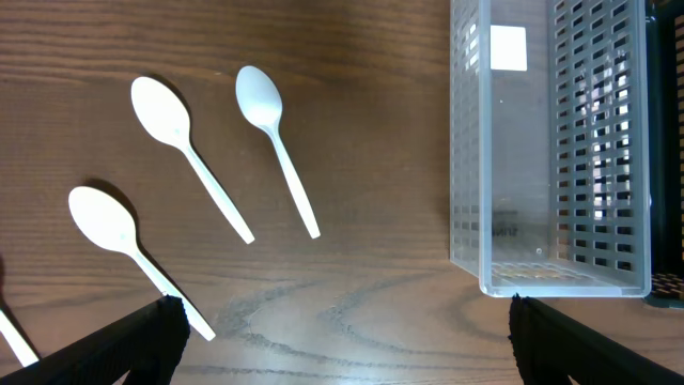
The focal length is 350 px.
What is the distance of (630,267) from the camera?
25.4 cm

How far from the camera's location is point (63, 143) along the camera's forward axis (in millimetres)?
296

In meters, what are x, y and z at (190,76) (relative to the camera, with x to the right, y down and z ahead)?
(-0.138, -0.105, 0.311)

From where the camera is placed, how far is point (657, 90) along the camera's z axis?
0.339 metres

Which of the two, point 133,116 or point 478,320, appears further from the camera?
point 478,320

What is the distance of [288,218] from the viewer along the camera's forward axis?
313 mm

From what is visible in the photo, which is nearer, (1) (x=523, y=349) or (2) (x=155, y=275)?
(1) (x=523, y=349)

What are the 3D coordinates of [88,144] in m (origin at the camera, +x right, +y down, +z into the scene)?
(-0.223, -0.042, 0.298)

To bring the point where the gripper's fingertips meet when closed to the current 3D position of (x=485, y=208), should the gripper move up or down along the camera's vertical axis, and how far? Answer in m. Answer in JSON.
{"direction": "up", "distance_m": 0.023}

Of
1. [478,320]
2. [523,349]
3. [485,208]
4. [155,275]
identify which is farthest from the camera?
[478,320]

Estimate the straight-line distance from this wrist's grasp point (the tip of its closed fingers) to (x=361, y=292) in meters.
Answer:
0.229

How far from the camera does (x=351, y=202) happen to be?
320mm

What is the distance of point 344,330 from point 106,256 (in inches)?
8.54

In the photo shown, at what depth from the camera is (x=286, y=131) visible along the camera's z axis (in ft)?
1.040

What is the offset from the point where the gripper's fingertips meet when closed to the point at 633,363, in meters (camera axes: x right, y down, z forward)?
(0.051, -0.004, -0.035)

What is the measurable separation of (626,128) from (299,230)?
27.2 cm

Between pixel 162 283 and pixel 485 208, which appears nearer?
pixel 485 208

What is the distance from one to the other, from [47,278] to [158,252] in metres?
0.092

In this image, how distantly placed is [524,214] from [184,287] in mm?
321

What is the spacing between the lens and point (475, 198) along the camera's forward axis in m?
0.259

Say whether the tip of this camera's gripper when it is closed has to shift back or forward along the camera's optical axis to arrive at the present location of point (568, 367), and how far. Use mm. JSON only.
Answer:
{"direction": "back", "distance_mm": 23}

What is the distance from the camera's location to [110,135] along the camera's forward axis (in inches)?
11.85

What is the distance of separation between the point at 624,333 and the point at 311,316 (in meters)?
0.310

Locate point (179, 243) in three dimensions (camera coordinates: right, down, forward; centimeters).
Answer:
(-14.5, 4.4, 30.2)

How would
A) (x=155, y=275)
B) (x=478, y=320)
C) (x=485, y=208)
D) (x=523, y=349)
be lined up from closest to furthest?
(x=523, y=349) → (x=485, y=208) → (x=155, y=275) → (x=478, y=320)

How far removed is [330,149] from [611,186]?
23.1 cm

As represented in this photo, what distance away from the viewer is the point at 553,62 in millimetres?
340
